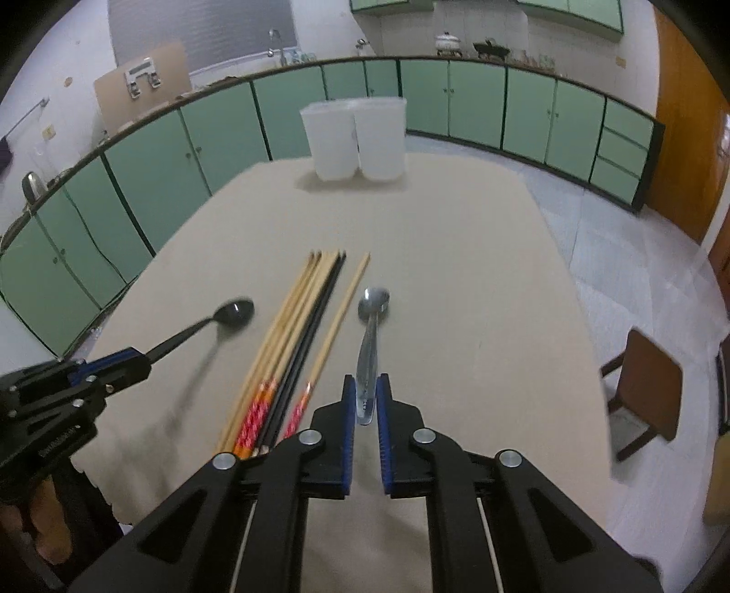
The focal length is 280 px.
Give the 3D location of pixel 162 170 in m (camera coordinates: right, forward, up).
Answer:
(-1.008, 0.987, 0.693)

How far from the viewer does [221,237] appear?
0.341m

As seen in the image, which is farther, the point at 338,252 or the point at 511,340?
the point at 338,252

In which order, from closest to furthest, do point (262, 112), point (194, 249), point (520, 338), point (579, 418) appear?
point (579, 418) < point (520, 338) < point (194, 249) < point (262, 112)

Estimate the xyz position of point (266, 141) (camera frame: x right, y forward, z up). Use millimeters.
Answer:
(-579, 1356, 992)

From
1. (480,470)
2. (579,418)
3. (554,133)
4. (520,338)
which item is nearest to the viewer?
(480,470)

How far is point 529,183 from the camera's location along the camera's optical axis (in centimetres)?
142.8

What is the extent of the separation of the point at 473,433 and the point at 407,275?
0.150 meters

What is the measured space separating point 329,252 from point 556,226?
1357 millimetres

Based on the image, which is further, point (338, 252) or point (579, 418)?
point (338, 252)

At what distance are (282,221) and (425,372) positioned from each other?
0.875 feet

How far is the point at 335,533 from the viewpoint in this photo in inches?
5.03

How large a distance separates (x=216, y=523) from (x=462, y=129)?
2.467 metres

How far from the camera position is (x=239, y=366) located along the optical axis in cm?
21.1

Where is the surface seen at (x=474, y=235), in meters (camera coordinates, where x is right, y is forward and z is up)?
(0.121, 0.286, 0.083)

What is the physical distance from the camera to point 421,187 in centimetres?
36.6

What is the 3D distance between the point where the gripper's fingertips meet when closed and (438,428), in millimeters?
71

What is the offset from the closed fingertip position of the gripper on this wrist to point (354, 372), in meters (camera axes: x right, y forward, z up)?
(-0.009, 0.069, -0.008)

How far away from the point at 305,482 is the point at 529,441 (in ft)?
0.519

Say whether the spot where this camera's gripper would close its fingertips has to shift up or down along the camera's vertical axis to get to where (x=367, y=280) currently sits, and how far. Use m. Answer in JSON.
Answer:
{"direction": "up", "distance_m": 0.064}

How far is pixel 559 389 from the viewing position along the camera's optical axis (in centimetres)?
16.7

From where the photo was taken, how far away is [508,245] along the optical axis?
0.272 metres

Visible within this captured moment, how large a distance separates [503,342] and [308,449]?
17.9cm

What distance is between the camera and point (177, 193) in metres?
1.122

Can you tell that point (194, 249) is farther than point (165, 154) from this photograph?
No

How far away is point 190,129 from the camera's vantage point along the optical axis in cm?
98.3

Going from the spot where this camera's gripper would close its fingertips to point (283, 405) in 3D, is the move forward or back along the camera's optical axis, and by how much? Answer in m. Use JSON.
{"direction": "forward", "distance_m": 0.053}
